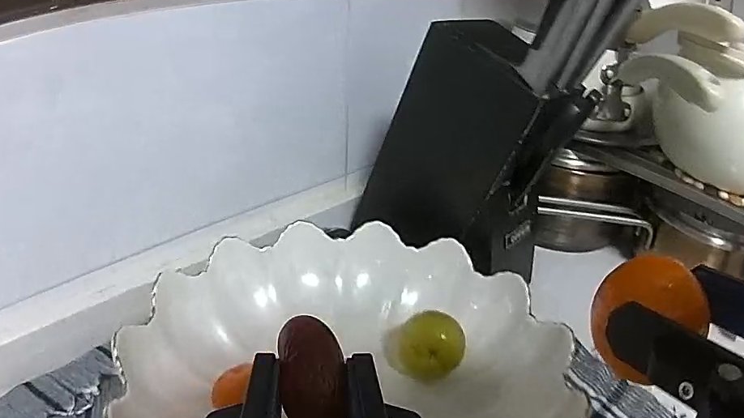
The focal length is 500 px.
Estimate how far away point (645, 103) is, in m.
0.426
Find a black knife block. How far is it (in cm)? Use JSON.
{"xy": [472, 161], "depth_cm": 35.4}
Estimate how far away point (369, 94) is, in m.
0.483
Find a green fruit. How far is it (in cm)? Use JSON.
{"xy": [431, 345], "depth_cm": 32.2}
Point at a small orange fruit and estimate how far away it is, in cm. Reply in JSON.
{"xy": [228, 386], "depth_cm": 29.1}
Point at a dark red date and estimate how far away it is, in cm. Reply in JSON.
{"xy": [311, 376], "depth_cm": 11.6}
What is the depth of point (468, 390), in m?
0.325
